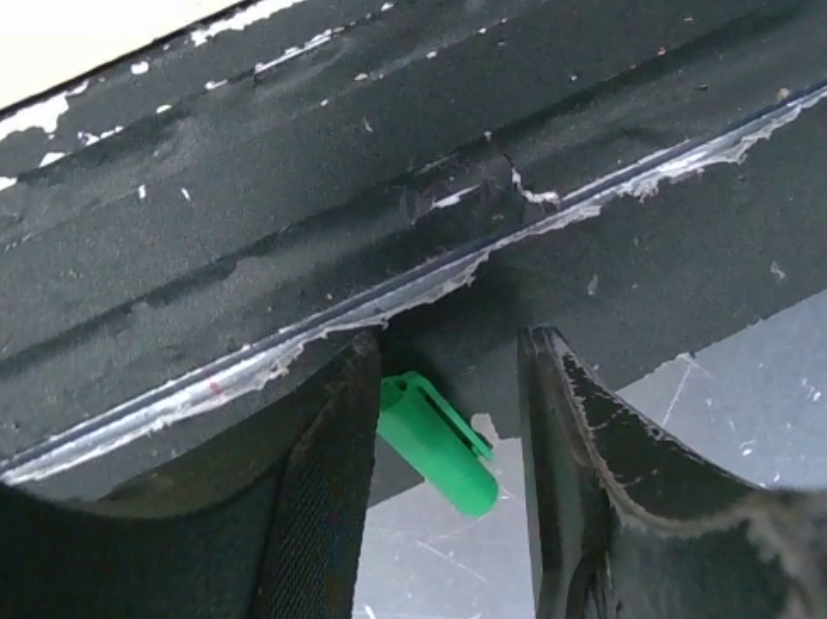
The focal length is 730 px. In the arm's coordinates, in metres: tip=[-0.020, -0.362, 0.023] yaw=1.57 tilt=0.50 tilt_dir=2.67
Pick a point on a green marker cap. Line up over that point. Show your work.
Green marker cap: pixel (426, 432)
Going straight down, the gripper lands at: (452, 318)
Error right in the image ≈ -0.008 m
Error up in the image ≈ -0.023 m
Image right, in the arm's axes = (cos(yaw), sin(yaw)) = (cos(1.57), sin(1.57)) = (0.001, 1.000)
Image up, in the arm's axes = (-sin(yaw), cos(yaw)) = (-1.000, 0.001)
Move = error right × image right + error up × image up = -0.008 × (0.001, 1.000) + (-0.023) × (-1.000, 0.001) = (0.023, -0.008) m
New position = tip + move = (-0.020, -0.362) + (0.023, -0.008) = (0.003, -0.370) m
Distance to move = √(0.023² + (-0.008)²) = 0.024 m
Lined up before moving (within 0.02 m)? 0.024 ≥ 0.02, so no
